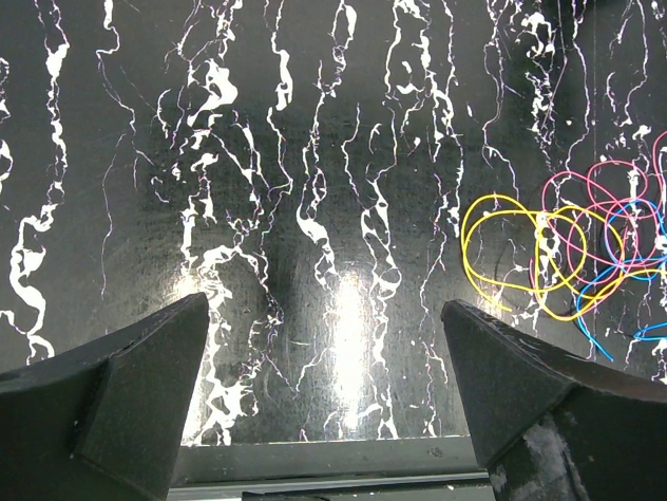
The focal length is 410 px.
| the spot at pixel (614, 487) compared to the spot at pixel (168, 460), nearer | the spot at pixel (614, 487) |
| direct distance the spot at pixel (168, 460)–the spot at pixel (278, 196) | 0.25 meters |
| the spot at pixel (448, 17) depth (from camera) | 0.38 meters |
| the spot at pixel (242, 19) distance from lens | 0.35 meters |
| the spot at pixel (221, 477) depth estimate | 0.34 meters |
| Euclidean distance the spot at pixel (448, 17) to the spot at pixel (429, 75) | 0.06 meters |
